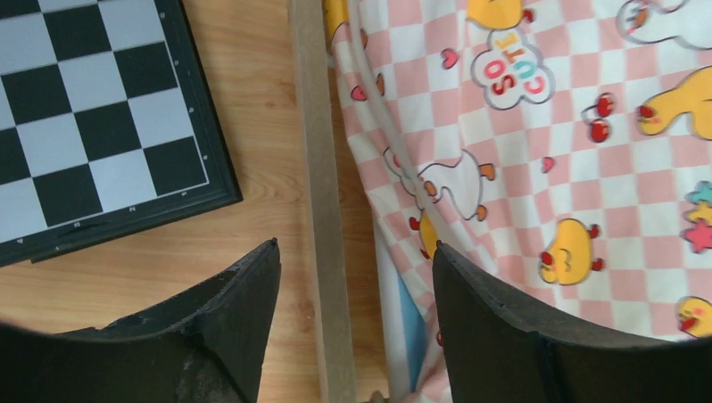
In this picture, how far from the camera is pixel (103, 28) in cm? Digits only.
27.0
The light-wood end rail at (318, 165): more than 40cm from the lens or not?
no
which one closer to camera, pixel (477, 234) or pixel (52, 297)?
pixel (477, 234)
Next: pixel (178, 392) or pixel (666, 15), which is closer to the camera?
pixel (178, 392)
